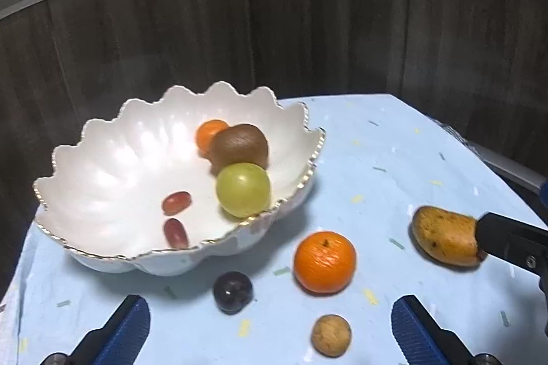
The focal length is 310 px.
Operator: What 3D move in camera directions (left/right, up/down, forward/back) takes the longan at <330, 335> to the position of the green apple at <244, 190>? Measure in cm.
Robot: Left 5.8 centimeters / up 9.3 centimeters / forward 7.5 centimeters
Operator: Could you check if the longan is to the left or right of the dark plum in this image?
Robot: Right
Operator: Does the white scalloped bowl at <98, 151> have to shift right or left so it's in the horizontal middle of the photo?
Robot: Right
